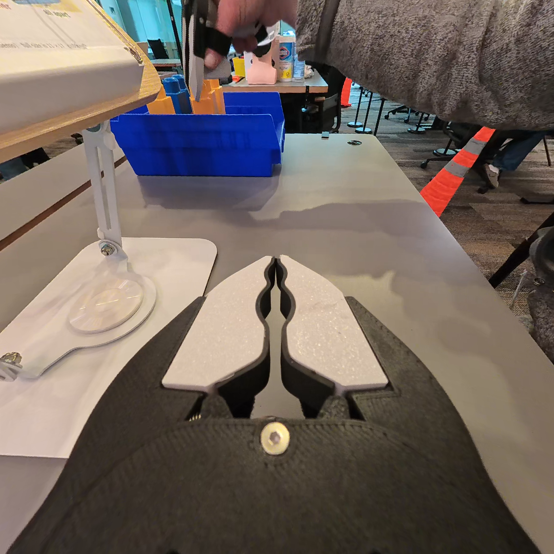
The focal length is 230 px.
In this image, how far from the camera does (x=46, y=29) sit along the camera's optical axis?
143mm

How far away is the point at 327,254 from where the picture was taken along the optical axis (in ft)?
0.929

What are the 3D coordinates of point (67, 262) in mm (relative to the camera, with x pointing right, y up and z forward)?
(-250, 17, 278)

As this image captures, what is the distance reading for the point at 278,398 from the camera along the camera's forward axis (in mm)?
171

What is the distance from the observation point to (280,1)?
29.4 cm

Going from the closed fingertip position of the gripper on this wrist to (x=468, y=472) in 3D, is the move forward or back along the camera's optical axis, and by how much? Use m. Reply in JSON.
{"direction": "back", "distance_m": 0.095}

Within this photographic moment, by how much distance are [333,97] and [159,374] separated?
2297 mm

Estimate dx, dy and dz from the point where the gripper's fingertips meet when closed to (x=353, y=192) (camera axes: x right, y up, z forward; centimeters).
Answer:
(13.1, 13.4, 25.4)

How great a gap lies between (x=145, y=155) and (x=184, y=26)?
0.194 metres

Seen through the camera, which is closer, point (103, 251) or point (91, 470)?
point (91, 470)

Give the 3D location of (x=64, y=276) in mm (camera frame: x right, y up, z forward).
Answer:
(-234, 1, 256)

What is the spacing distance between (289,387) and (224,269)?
20.8 centimetres

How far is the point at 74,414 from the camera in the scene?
0.161 metres

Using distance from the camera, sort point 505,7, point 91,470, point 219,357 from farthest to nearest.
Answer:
point 505,7
point 219,357
point 91,470

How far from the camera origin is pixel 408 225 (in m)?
0.324

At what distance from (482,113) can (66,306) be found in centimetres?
48.6

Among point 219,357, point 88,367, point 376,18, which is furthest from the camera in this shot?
point 376,18

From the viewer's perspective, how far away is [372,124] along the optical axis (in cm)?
354.2

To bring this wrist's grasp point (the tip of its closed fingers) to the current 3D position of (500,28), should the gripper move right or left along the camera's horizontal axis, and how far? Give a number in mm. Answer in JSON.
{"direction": "right", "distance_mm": 209}

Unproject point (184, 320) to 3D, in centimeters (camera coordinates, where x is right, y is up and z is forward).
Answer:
(-3.3, -1.6, 8.3)

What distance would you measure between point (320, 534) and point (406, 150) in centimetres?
359.1

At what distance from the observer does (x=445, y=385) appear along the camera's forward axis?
176 millimetres

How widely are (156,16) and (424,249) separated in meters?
7.646

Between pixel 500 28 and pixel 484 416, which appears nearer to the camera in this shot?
pixel 484 416

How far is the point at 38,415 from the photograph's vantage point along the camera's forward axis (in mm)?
161

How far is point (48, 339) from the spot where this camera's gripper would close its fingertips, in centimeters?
21.1

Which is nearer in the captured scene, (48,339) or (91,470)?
(91,470)
